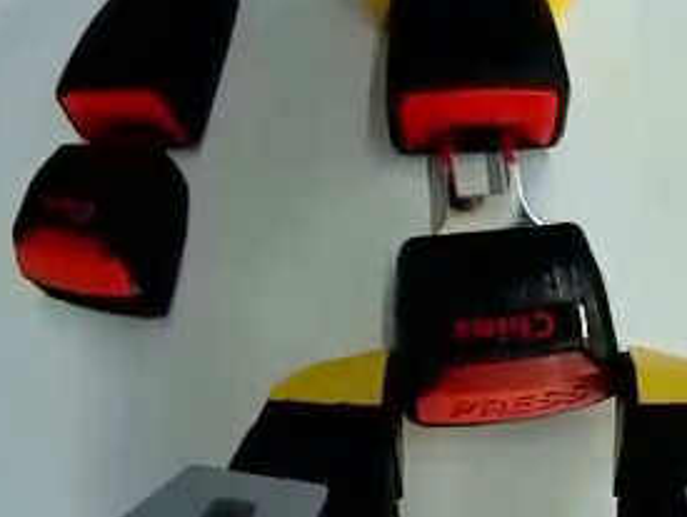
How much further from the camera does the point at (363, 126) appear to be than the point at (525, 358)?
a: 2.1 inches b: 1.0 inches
a
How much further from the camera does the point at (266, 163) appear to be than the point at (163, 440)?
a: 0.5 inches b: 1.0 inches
b
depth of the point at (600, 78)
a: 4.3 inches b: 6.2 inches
b
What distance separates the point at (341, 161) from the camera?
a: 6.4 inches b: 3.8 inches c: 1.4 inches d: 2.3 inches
a
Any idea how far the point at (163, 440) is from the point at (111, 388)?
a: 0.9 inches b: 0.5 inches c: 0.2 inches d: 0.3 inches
a
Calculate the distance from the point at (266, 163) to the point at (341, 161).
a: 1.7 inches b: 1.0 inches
b
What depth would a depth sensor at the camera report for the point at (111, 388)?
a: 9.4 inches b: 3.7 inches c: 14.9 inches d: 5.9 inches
d
